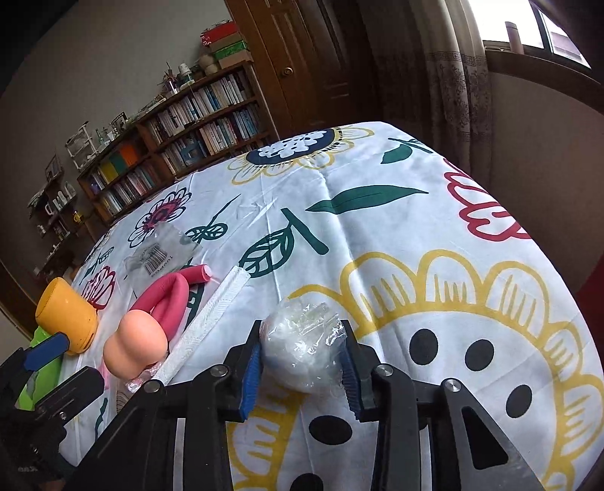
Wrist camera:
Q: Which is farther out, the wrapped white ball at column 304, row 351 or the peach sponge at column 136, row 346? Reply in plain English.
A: The peach sponge.
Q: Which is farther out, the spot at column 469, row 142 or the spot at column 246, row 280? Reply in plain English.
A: The spot at column 469, row 142.
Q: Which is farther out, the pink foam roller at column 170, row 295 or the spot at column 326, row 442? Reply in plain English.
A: The pink foam roller at column 170, row 295.
